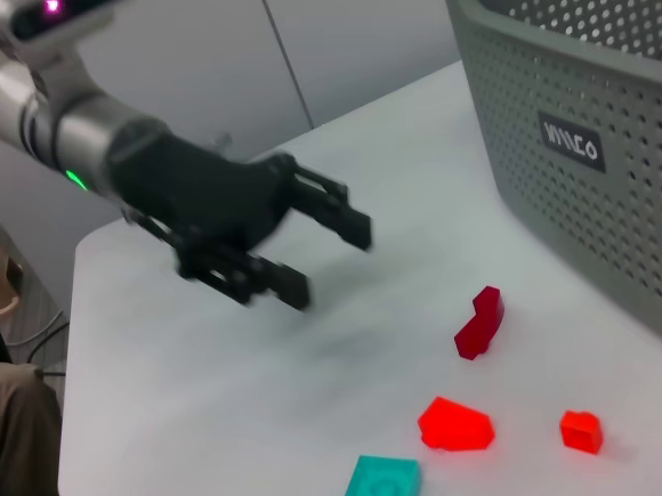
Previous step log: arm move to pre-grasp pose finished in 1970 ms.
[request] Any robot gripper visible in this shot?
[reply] Yes, a dark two-fingered one.
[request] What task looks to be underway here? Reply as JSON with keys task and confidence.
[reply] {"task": "likely picking up small objects from the table, maybe to put in the basket", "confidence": "medium"}
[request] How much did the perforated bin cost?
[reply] Can't tell from the photo.
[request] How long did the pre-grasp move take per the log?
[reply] 1970 ms
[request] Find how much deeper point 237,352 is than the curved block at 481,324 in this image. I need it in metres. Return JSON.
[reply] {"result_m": 0.089}
